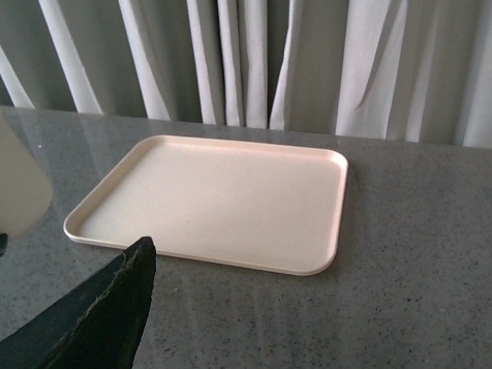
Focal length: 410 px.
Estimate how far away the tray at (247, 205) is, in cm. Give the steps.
Physical span ≈ 30.8 cm
Edges: (99, 183), (340, 216)
Span in pixels = √((340 − 99)² + (216 − 183)²) = 243 px
Distance from the camera = focal length × physical span ÷ span in pixels = 410 × 30.8 ÷ 243 = 52.0 cm
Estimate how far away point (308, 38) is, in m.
0.573
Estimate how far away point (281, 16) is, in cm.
55.8
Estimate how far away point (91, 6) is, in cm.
63.2
